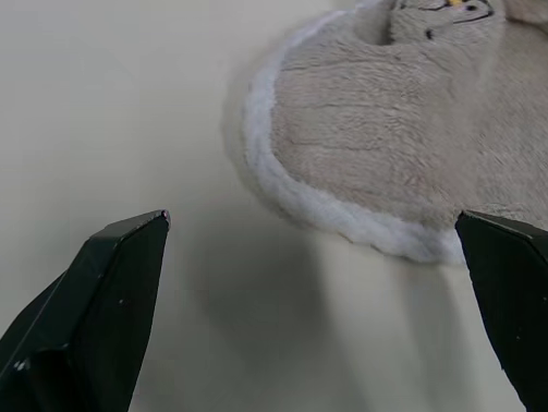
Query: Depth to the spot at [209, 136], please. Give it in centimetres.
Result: approximately 14.0 cm
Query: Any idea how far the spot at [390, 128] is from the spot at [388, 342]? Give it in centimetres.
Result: approximately 6.5 cm
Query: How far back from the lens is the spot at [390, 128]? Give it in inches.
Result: approximately 5.3 in
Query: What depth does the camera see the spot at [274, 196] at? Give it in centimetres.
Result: approximately 13.1 cm
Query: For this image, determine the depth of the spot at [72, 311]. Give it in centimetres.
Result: approximately 6.2 cm
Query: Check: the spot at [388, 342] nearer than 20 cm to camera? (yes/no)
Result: yes
